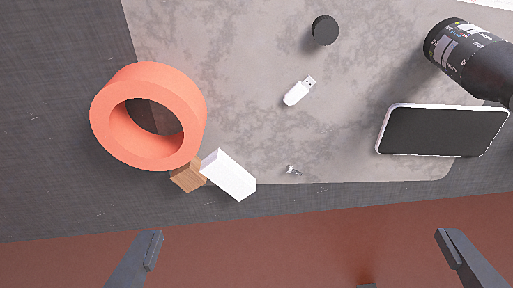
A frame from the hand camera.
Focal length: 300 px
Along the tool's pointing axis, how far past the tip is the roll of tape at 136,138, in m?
0.226 meters
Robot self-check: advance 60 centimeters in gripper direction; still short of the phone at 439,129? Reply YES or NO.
NO
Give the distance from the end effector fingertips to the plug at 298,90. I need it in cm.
25.3 centimeters
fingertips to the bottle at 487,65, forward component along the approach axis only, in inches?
6.4 inches
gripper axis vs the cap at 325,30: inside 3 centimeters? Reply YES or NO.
NO
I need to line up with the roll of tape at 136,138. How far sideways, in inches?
left: 6.6 inches
